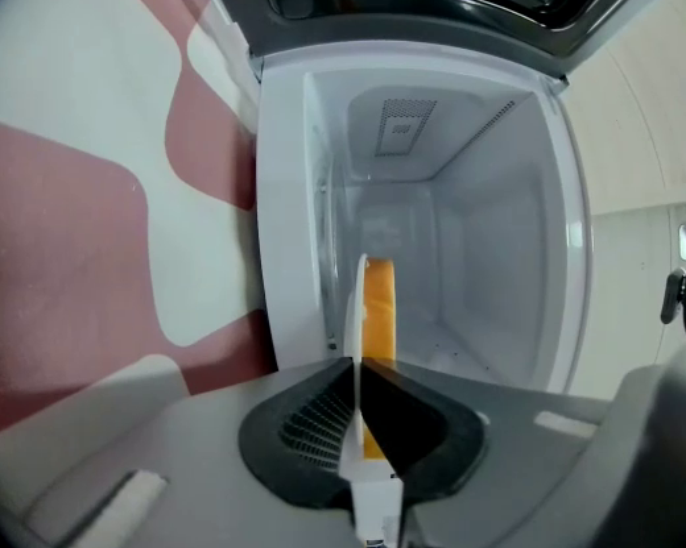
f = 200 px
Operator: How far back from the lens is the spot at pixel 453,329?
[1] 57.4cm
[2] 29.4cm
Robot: [2]
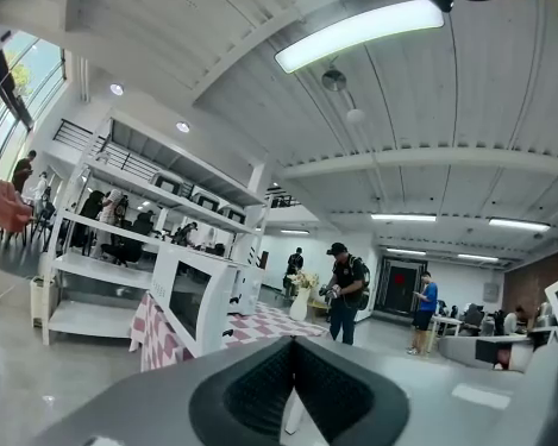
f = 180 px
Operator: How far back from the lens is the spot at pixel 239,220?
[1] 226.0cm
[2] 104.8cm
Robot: [1]
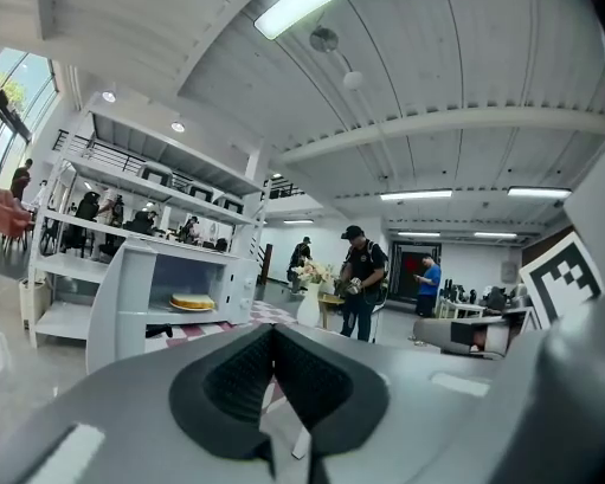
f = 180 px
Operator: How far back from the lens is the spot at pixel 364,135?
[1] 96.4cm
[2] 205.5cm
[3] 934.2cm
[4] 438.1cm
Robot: [2]
